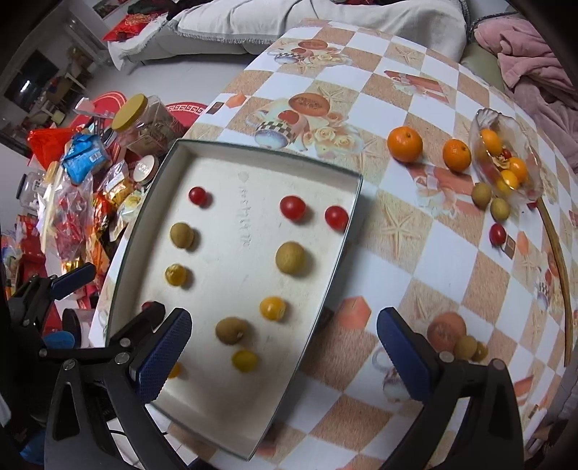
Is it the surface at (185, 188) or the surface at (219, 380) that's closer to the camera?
The surface at (219, 380)
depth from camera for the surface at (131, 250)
Approx. 20.4 centimetres
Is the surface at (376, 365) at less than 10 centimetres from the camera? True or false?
False
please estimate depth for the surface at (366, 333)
Approx. 17.8 centimetres
